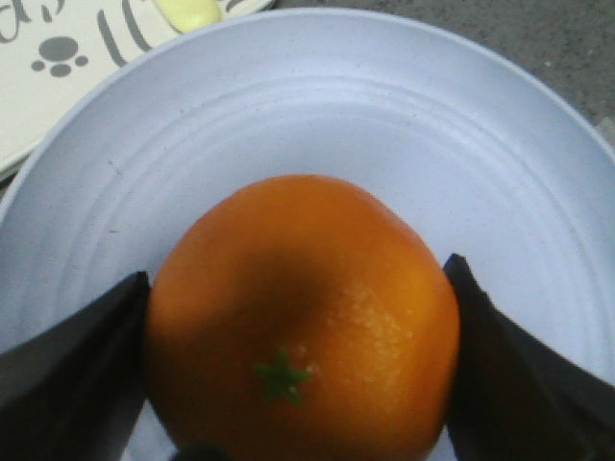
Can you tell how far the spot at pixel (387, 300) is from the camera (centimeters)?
Roughly 8.8 centimeters.
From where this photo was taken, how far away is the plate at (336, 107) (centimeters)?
Depth: 19.3 centimeters.
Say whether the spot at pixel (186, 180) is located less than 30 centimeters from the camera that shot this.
yes
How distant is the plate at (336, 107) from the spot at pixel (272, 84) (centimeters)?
Somewhere around 2.8 centimeters.
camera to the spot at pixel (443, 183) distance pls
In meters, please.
That's 0.193 meters.
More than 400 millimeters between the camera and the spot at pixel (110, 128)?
no
